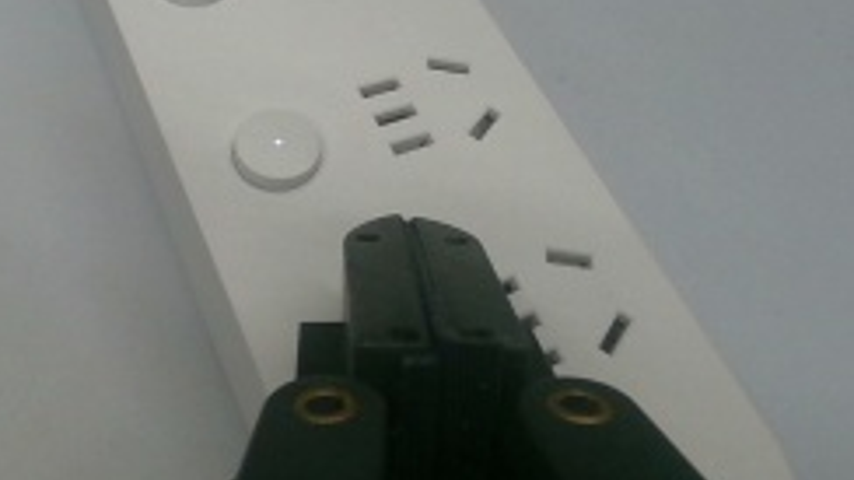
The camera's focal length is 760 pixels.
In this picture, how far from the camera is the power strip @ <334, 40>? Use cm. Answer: 14.6 cm
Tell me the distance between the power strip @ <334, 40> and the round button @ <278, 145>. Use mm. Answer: 28 mm
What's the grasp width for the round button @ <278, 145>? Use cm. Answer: 1.5 cm
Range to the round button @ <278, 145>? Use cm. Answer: 13.2 cm
